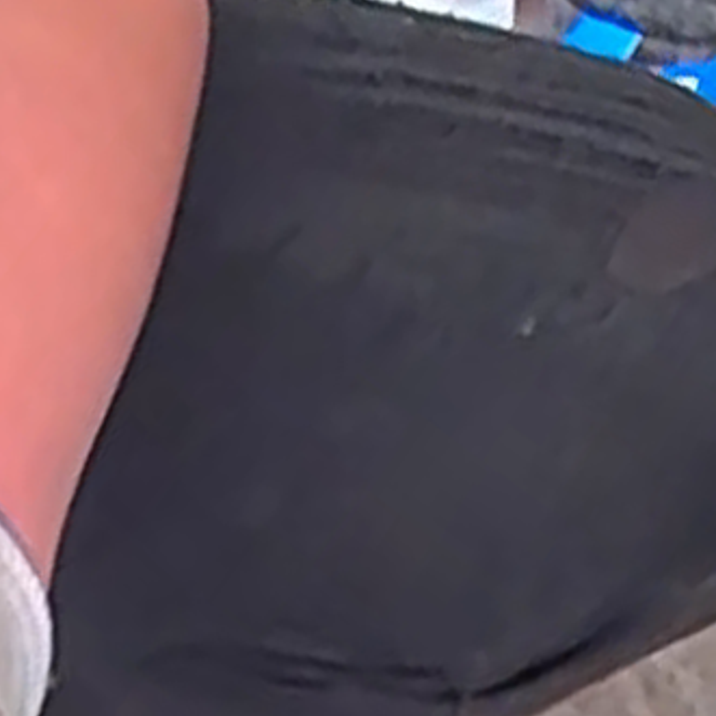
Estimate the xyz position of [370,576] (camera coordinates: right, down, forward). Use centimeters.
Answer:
(0.3, 4.7, 36.8)

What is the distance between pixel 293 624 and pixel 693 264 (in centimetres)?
11.7

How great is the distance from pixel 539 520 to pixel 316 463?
4.9cm

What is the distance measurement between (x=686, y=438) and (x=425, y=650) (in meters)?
0.074

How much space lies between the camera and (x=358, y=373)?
35.6 cm

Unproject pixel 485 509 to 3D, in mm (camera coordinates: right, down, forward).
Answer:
(27, 32, 360)

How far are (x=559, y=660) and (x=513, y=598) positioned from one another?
0.026 metres

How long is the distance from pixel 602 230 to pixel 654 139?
0.114 ft

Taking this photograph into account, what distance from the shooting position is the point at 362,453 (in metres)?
0.358

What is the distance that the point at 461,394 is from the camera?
0.358 metres

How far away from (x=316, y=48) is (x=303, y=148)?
0.127 ft

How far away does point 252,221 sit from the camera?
359 millimetres

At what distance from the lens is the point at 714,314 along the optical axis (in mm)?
365

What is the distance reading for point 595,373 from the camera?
1.181 ft

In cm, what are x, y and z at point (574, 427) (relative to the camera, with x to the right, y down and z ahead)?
(4.6, 1.5, 36.0)

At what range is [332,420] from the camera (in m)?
0.356

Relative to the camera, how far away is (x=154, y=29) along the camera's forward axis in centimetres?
30.6

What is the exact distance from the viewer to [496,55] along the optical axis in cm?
40.5

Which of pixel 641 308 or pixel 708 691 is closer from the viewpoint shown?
pixel 641 308

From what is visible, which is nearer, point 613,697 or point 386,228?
point 386,228
